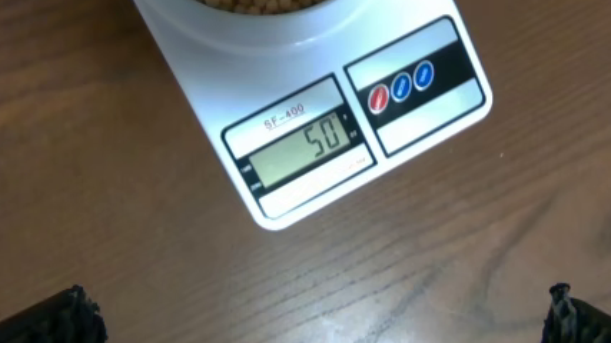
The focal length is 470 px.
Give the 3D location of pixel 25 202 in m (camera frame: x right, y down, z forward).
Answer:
(-0.149, 0.016, 0.252)

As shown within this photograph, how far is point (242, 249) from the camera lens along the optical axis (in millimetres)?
264

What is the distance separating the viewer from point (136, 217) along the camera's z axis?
25.8 centimetres

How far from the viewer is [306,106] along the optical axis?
24.5cm

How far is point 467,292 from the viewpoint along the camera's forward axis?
27.7 centimetres

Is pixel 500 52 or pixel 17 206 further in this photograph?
pixel 500 52

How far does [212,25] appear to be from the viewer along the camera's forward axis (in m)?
0.196

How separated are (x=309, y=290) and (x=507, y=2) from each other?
21.0cm

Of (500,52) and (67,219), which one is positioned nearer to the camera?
(67,219)

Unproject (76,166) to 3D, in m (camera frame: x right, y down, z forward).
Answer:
(-0.123, -0.003, 0.254)

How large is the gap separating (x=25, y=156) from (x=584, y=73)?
1.081 feet

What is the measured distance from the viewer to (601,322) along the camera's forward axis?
7.9 centimetres

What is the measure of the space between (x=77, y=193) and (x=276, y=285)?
0.119 metres

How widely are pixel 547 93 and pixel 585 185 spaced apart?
0.206ft

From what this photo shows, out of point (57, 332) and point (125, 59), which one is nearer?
point (57, 332)

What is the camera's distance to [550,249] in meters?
0.281

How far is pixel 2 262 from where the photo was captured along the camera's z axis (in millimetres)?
252

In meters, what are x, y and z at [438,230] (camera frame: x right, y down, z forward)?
(0.079, 0.035, 0.274)

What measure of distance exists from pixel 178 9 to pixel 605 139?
10.36 inches

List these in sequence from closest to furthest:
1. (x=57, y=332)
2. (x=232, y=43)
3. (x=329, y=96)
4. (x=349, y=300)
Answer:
(x=57, y=332) < (x=232, y=43) < (x=329, y=96) < (x=349, y=300)

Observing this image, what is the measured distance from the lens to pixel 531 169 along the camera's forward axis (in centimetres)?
27.9

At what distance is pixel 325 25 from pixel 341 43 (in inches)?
1.03

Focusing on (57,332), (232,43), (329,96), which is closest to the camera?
(57,332)
